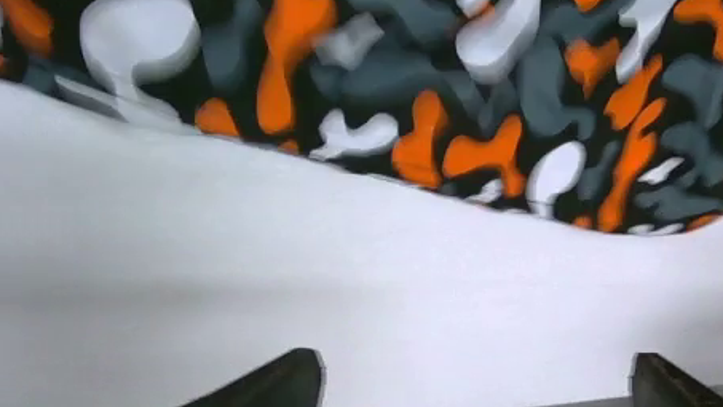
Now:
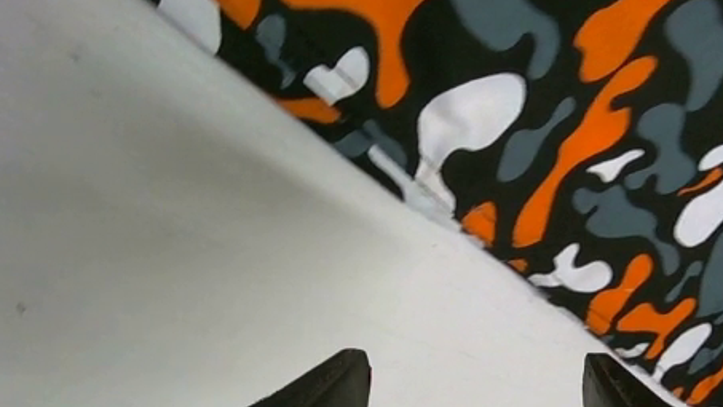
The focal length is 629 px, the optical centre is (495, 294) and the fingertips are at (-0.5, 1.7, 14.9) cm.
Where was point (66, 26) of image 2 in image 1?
out of view
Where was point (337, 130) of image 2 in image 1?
[13, 70]
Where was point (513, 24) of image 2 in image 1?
out of view
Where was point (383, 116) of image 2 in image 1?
[44, 47]
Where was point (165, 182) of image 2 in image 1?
out of view
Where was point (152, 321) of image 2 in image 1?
out of view
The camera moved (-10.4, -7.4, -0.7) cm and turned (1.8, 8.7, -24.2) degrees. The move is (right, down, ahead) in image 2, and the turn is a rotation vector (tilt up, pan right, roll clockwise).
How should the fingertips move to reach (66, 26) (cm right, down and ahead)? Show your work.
Match in image 1: out of view, so can't triangulate
Depth by eye ≈ 15.2 cm
Right of the camera ≈ -10.5 cm
Down from the camera ≈ -6.6 cm
From the fingertips = (right, down, depth) - fingertips = (-10.5, -6.6, 15.2) - (-0.5, 1.7, 14.9) = (-10.0, -8.3, 0.3) cm
Would closing now pinch that exact spot? no
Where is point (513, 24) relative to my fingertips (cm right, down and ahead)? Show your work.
Match in image 1: out of view, so can't triangulate
Depth by eye ≈ 19.6 cm
Right of the camera = (x - centre x) * depth / focal length = (513 - 495) * 19.6 / 629 = 0.6 cm
Down from the camera = (y - centre y) * depth / focal length = (24 - 294) * 19.6 / 629 = -8.4 cm
From the fingertips = (right, down, depth) - fingertips = (0.6, -8.4, 19.6) - (-0.5, 1.7, 14.9) = (1.1, -10.1, 4.7) cm
Would closing now pinch that exact spot? no
